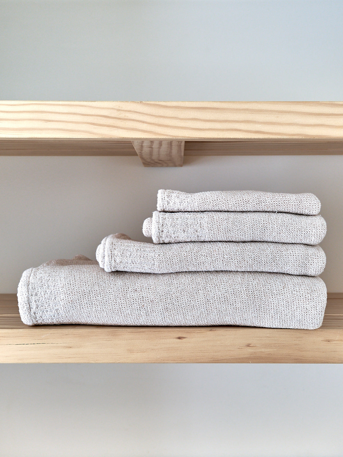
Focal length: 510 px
closest to lens, the spot at pixel 83,23 or the spot at pixel 257,320 - the spot at pixel 257,320
closest to lens, the spot at pixel 181,217 or the spot at pixel 341,48 - the spot at pixel 181,217
sensor-to-stack of folded towels @ 194,267 distance - 60.2 centimetres
depth to the folded grey towel @ 166,297 - 59.8 centimetres
